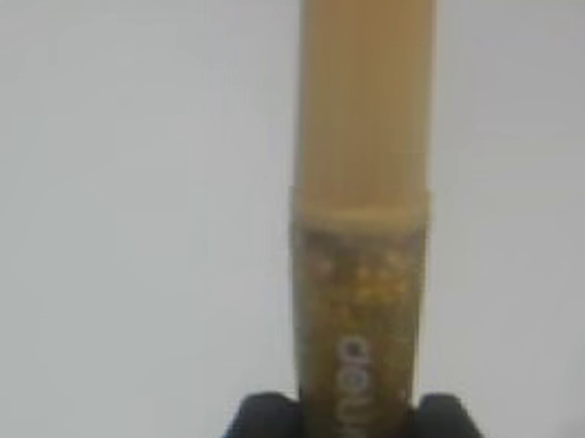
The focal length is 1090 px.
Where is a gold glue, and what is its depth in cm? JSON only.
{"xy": [364, 246], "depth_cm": 10.2}
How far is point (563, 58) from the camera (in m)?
0.650
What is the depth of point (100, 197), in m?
0.486
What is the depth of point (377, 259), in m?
0.102
